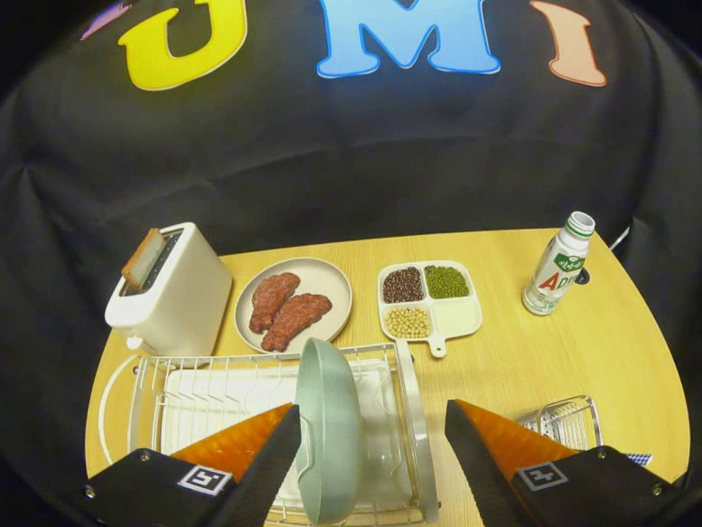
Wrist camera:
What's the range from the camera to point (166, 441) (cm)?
29.9 cm
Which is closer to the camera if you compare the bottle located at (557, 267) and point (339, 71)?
The bottle located at (557, 267)
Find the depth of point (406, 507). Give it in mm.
208 mm
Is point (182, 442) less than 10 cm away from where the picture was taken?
No
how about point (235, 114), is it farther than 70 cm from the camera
No
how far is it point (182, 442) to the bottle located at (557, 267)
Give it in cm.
59.9 cm
